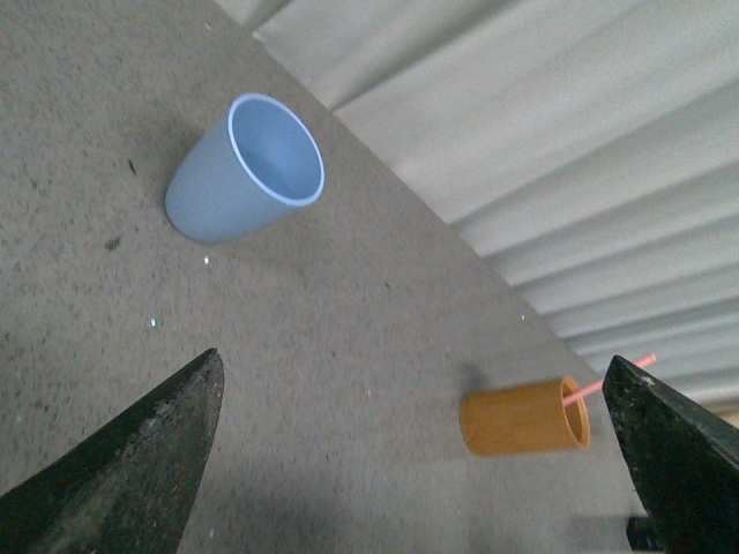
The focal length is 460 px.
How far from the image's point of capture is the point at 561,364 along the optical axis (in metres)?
0.937

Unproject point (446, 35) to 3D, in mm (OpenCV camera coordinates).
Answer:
(80, -256, 471)

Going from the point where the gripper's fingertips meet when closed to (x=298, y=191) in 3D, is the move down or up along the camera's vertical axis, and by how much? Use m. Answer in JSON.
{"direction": "up", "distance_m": 0.085}

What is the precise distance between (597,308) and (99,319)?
2.788ft

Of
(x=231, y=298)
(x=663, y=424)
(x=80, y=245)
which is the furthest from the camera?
(x=231, y=298)

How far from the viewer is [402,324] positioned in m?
0.532

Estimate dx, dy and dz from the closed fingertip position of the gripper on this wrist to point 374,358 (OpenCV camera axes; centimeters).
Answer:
(-0.4, 5.8, 37.0)

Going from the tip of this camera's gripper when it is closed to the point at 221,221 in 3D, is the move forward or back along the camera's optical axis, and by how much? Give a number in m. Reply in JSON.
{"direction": "forward", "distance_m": 0.209}

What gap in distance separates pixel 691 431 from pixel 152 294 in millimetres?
308

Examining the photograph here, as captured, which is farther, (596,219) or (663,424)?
(596,219)

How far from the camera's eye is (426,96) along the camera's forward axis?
1.742ft

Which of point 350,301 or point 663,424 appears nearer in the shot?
point 663,424

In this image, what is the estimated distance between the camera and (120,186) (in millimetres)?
317

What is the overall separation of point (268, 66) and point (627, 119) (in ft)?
1.351

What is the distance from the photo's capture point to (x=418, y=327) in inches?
21.91

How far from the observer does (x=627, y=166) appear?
587 millimetres

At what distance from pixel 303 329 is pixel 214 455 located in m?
0.134

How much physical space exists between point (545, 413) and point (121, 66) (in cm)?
50.9

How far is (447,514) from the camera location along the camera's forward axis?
480mm

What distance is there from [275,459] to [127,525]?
292 millimetres

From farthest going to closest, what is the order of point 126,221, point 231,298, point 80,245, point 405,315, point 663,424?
point 405,315 → point 231,298 → point 126,221 → point 80,245 → point 663,424

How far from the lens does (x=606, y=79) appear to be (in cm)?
49.0

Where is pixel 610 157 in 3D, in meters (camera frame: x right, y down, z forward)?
(0.306, -0.159, 0.578)

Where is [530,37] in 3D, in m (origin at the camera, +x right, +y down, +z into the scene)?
(0.164, -0.249, 0.461)

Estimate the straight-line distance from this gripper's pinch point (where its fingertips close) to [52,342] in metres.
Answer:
0.242

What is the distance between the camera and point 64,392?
251mm

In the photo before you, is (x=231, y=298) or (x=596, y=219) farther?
(x=596, y=219)
